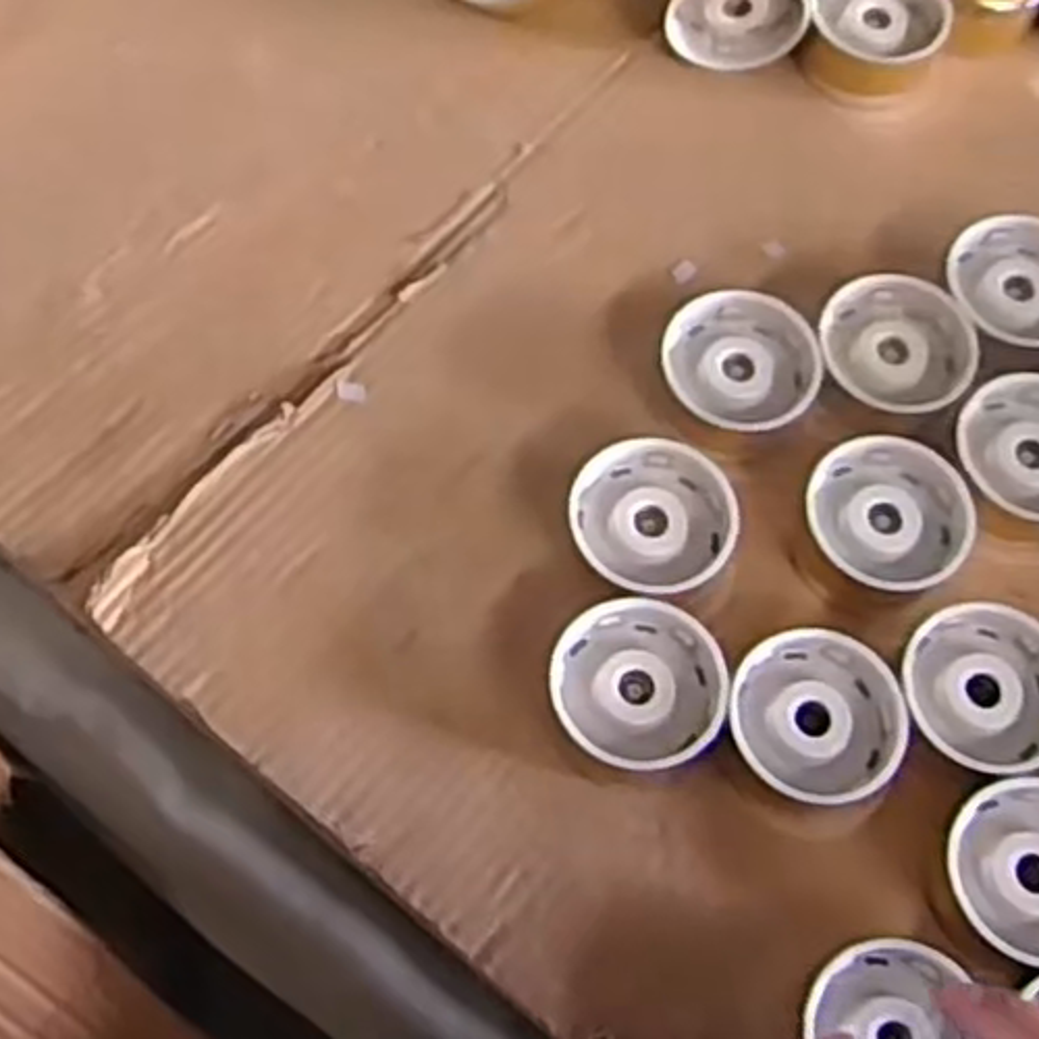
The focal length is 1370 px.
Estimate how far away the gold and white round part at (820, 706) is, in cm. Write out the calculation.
Opposite edges: (728, 720), (909, 720)
True size ≈ 7.2 cm
Size in pixels = 909 - 728 = 181 px
Distance from the camera = focal length * true size / size in pixels = 1370 * 7.2 / 181 = 54.5 cm
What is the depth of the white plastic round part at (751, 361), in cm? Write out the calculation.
Opposite edges: (659, 362), (822, 362)
True size ≈ 7.3 cm
Size in pixels = 822 - 659 = 163 px
Distance from the camera = focal length * true size / size in pixels = 1370 * 7.3 / 163 = 61.4 cm
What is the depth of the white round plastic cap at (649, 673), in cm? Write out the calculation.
Opposite edges: (547, 683), (730, 683)
True size ≈ 7.4 cm
Size in pixels = 730 - 547 = 183 px
Distance from the camera = focal length * true size / size in pixels = 1370 * 7.4 / 183 = 55.4 cm
